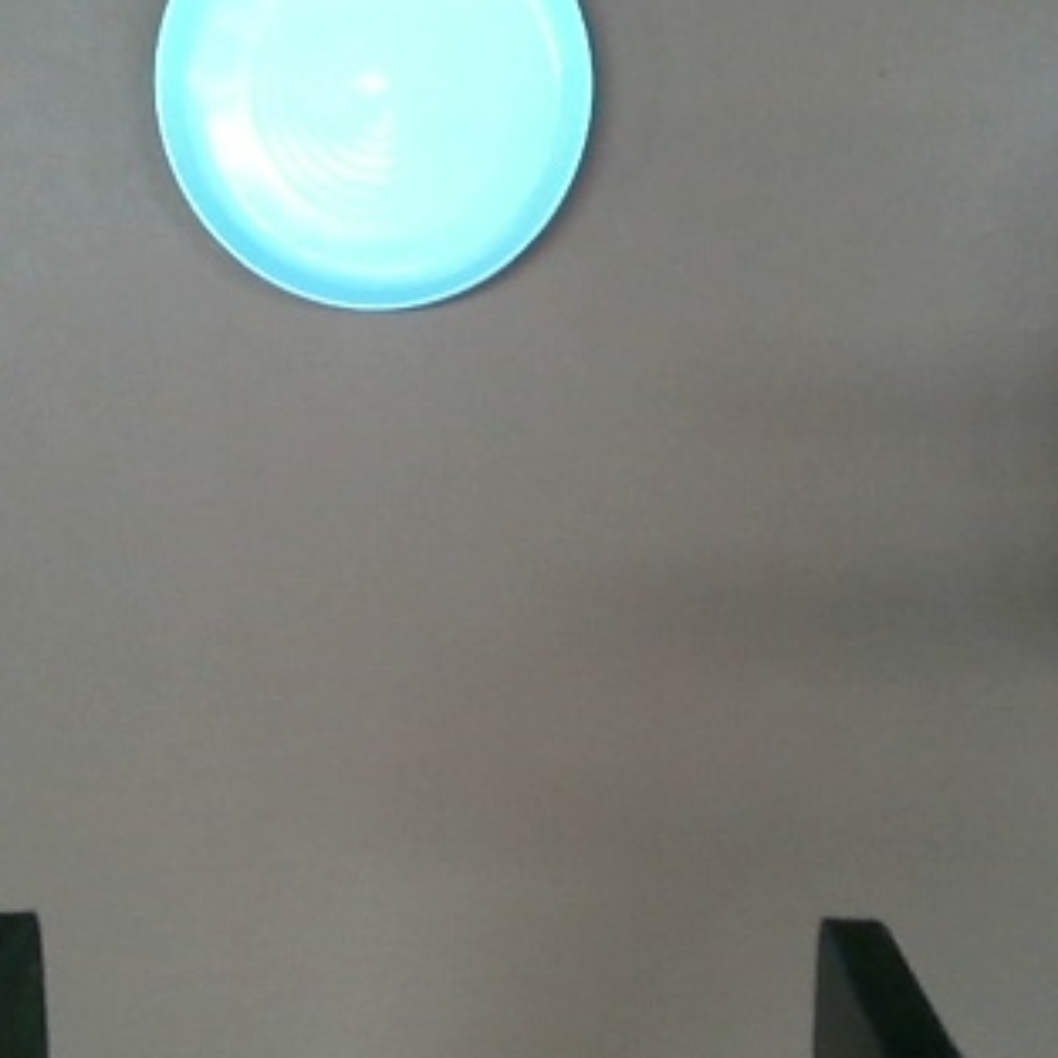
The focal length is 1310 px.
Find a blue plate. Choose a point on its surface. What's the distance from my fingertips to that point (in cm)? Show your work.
Where the fingertips would meet: pixel (428, 993), depth ≈ 16.4 cm
Blue plate: pixel (376, 82), depth ≈ 56.6 cm
Forward = object depth - fingertip depth = 56.6 - 16.4 = 40.2 cm
Right of the fingertips ≈ -4.8 cm
Down from the fingertips ≈ -24.2 cm
Total distance = √(forward² + right² + down²) = √(40.2² + (-4.8)² + (-24.2)²) = 47.2 cm
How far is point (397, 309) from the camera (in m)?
0.59
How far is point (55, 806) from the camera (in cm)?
63.4
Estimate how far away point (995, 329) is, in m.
0.59
